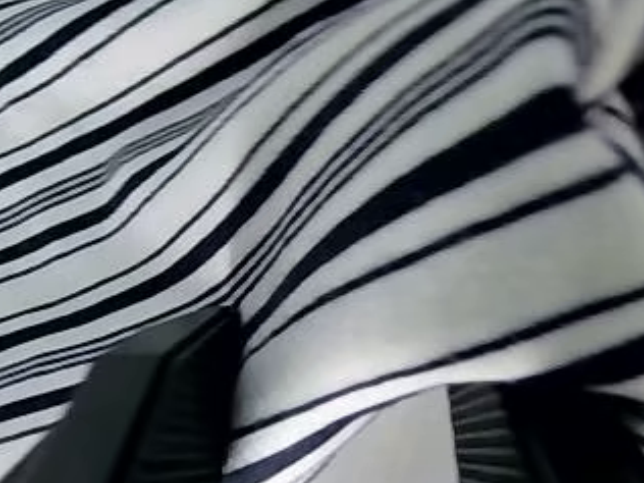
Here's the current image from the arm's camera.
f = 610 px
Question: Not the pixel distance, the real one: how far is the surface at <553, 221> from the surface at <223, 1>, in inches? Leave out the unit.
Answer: 3.3

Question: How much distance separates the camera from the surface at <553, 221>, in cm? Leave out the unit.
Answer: 5.9

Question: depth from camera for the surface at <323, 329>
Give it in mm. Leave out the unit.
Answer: 75

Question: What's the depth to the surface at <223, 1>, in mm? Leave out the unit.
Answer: 119

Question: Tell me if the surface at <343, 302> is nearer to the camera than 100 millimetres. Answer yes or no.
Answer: Yes

